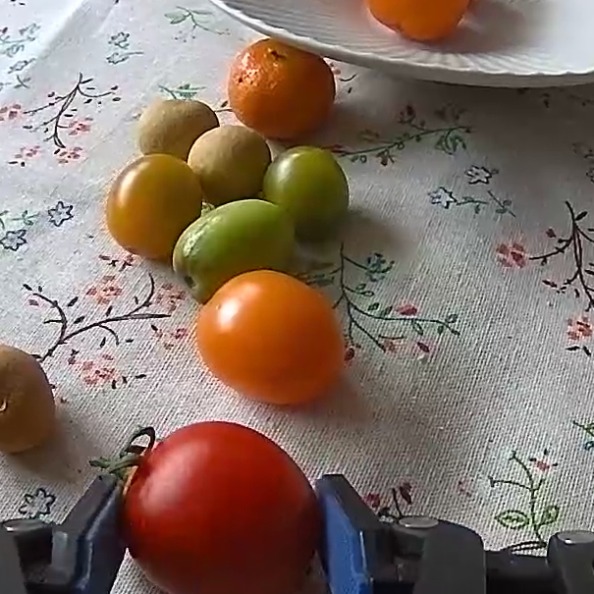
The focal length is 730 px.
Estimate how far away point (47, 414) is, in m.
0.18
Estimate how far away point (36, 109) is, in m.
0.28
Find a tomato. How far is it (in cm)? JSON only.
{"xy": [221, 515], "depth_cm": 12.1}
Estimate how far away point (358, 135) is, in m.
0.25
